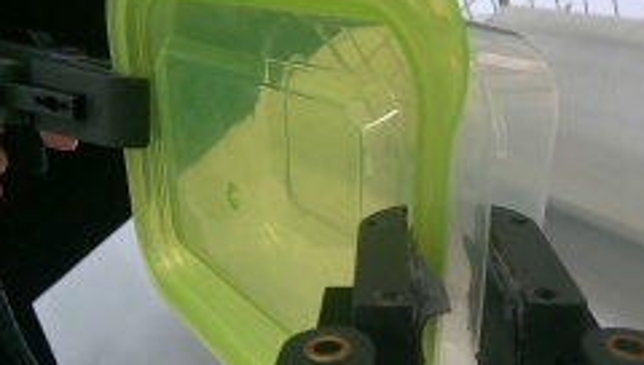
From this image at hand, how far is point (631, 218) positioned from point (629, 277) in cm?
3.0

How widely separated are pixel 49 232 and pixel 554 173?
106.2cm

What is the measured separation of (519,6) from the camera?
0.450 m

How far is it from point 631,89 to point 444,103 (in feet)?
0.987

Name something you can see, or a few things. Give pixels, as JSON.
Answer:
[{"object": "container", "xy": [285, 127]}]

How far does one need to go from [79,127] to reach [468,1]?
0.387 meters

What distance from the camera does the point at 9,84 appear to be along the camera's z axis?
201 millimetres

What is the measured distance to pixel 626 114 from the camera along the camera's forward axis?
324 mm

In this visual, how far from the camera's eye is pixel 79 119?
200mm

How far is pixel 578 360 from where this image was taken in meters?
0.065

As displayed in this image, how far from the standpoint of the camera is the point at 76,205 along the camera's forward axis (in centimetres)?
117.2

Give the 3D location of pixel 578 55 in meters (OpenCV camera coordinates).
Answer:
(0.172, -0.086, 0.379)

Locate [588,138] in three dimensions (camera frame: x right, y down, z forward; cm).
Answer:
(15.6, -2.6, 32.7)

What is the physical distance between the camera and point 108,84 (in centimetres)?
19.4

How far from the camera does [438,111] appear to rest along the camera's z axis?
87mm
